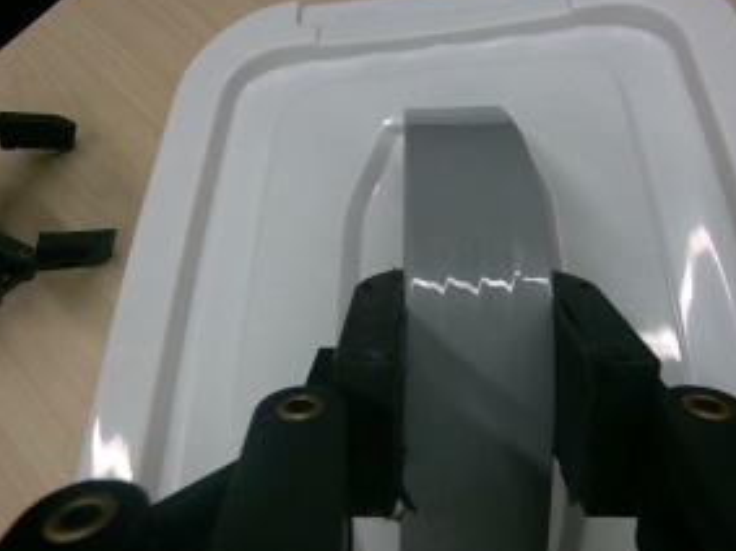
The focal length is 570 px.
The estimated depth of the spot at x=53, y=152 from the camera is 0.390 metres.
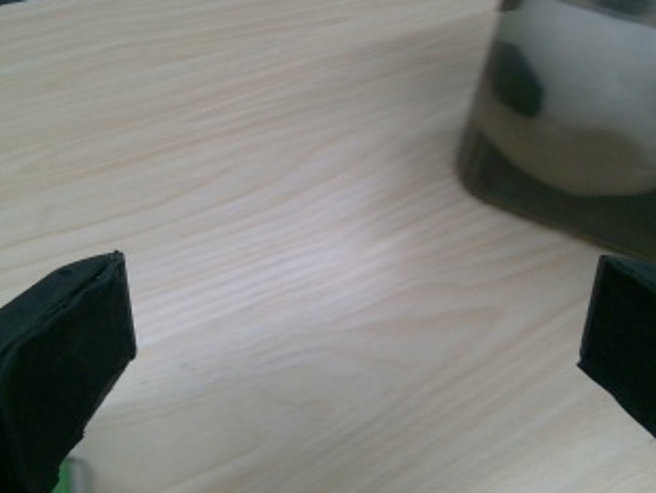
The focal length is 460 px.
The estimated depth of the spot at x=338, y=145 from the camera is 0.280 metres.
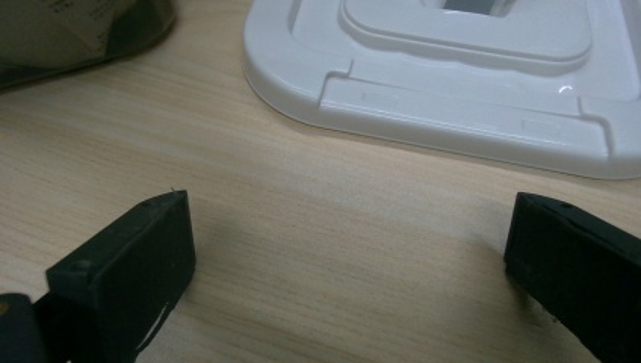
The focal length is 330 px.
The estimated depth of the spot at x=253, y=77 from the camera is 0.125 metres.
